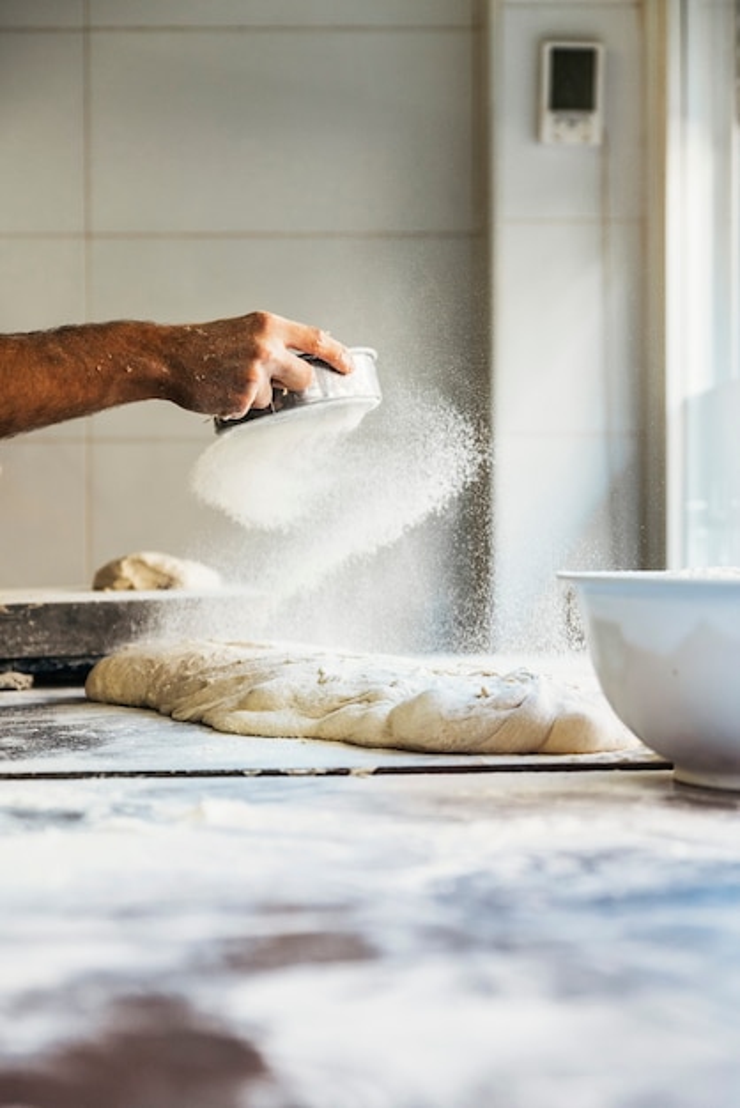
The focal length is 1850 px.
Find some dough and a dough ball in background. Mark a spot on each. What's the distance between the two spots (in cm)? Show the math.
Dough: at (362, 700), depth ≈ 164.8 cm
Dough ball in background: at (154, 574), depth ≈ 240.5 cm
Difference in the image plane ≈ 29.2 cm
Depth difference = 240.5 − 164.8 = 75.7 cm
Total distance = √(difference in the image plane² + depth difference²) = √(29.2² + 75.7²) = 81.1 cm
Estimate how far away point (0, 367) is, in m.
1.708
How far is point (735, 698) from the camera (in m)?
1.361
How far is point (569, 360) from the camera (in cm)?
276.8
